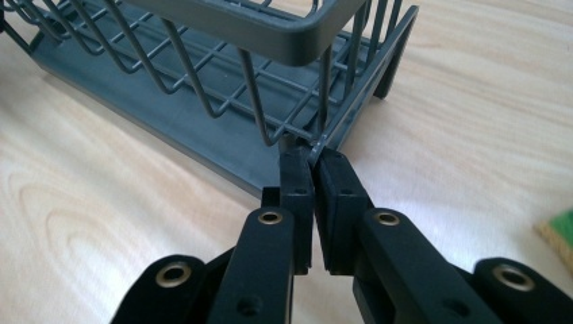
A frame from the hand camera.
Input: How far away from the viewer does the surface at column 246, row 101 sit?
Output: Measured from the camera, the surface at column 246, row 101 is 6.2 in away.
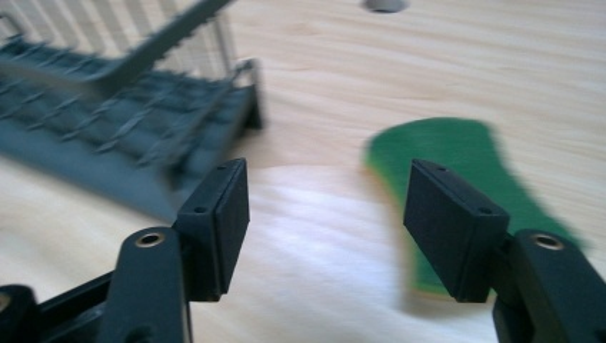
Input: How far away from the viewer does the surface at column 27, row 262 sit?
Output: Measured from the camera, the surface at column 27, row 262 is 6.9 in away.
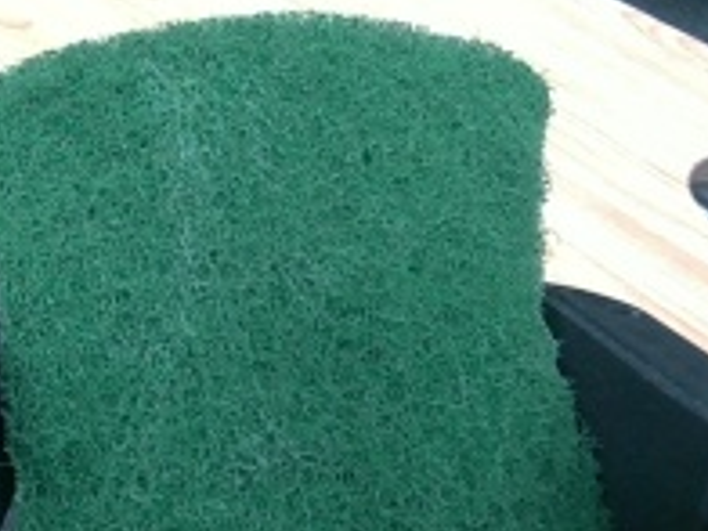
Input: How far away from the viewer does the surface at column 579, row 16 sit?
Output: Measured from the camera, the surface at column 579, row 16 is 16.9 in away.
